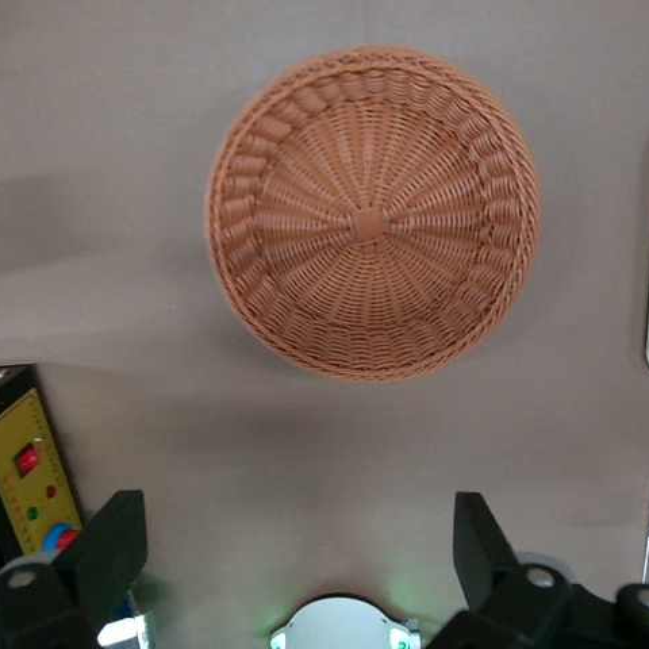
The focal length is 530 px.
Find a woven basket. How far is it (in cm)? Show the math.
Position in the image: (373, 192)
Edge pixels: (372, 47), (372, 380)
Size in pixels = 380 - 47 = 333 px
Real size ~ 28.9 cm
Distance from the camera = focal length * real size / size in pixels = 530 * 28.9 / 333 = 46.0 cm
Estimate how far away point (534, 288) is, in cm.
53.2
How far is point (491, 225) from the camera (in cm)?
48.8
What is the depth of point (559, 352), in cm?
55.7
